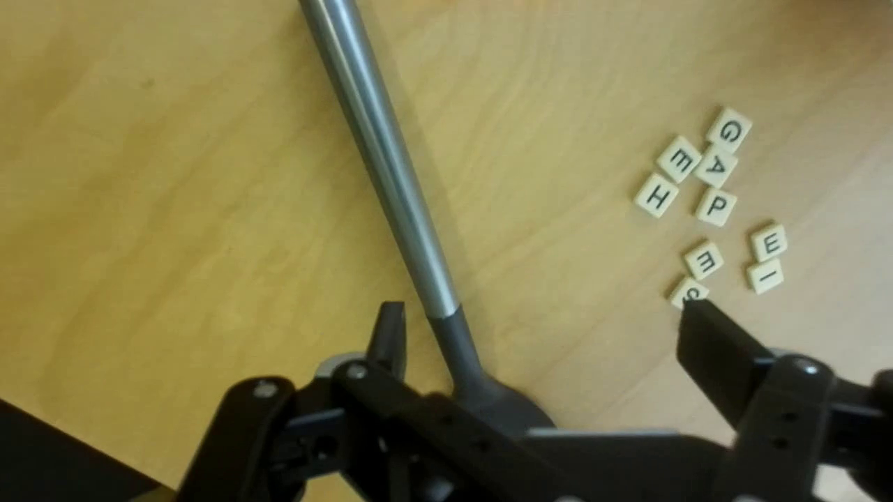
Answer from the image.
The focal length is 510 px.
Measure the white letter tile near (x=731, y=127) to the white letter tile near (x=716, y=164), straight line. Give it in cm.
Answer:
Approx. 2.0 cm
